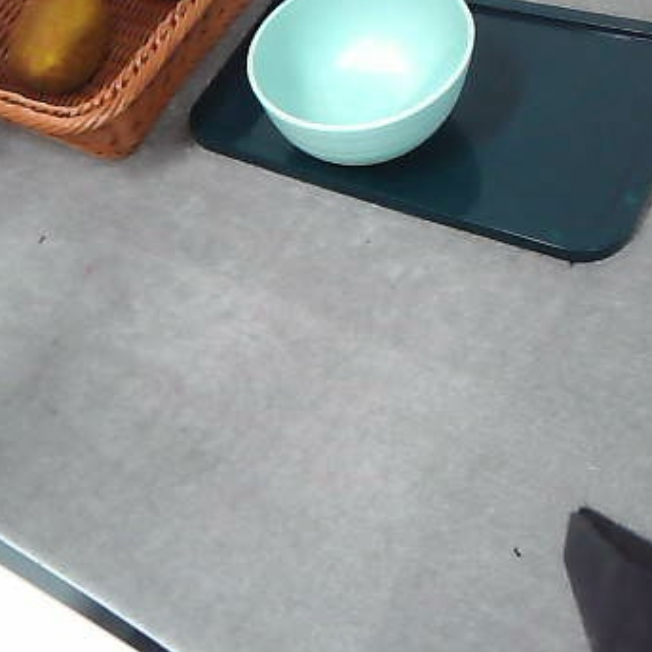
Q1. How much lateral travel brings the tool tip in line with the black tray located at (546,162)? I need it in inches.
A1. right: 6 inches

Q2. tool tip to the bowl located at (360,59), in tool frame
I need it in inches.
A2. right: 3 inches / up: 2 inches / forward: 17 inches

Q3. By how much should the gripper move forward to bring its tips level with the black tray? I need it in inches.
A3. 14 inches

